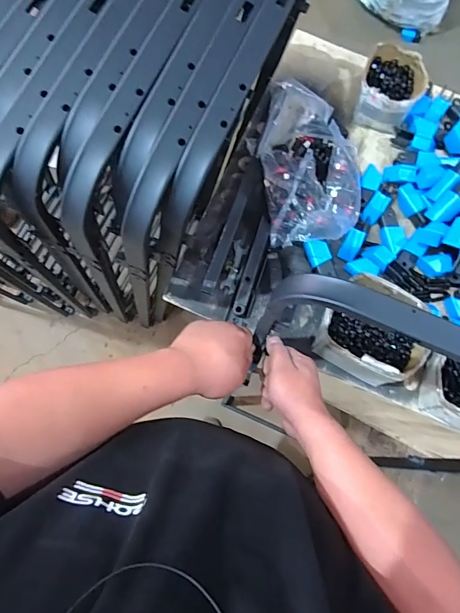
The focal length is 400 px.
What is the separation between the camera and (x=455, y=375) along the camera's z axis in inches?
23.54

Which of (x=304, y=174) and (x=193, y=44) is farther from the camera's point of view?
(x=304, y=174)

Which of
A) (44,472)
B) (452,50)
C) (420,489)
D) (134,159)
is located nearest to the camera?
(44,472)

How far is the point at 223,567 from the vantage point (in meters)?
0.265

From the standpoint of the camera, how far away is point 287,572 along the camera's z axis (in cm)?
27.1

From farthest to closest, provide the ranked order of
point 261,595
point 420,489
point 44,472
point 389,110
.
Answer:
1. point 420,489
2. point 389,110
3. point 44,472
4. point 261,595

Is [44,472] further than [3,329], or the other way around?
[3,329]

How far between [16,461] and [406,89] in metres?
0.846

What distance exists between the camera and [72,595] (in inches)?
7.77

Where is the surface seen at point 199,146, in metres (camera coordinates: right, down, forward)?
(-0.032, -0.166, 0.416)

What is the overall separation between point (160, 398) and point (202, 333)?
3.78 inches

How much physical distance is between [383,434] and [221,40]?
1239 mm

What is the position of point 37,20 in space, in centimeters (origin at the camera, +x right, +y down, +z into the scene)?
(-21.9, -32.5, 45.6)

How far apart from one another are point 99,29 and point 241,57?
0.536ft

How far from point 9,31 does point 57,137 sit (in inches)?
5.73

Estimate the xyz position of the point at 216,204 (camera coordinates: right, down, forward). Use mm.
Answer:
(-24, -185, 725)

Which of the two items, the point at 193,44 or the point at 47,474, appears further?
the point at 193,44

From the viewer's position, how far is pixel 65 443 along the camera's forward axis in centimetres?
34.4

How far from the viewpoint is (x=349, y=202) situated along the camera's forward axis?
2.239ft

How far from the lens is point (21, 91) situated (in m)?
0.434

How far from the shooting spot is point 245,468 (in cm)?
35.7

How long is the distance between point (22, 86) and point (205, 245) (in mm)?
332

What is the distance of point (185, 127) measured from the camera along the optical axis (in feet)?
1.382
